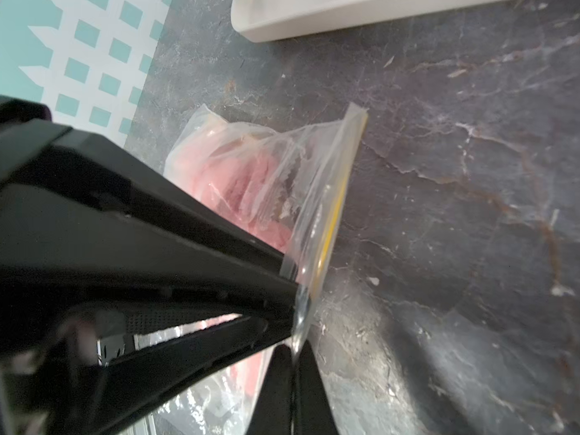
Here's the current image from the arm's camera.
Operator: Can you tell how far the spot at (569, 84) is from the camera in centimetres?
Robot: 8.6 cm.
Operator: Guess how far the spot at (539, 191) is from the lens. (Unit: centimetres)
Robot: 8.8 cm.
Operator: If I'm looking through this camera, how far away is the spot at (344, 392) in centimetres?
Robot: 12.4 cm.
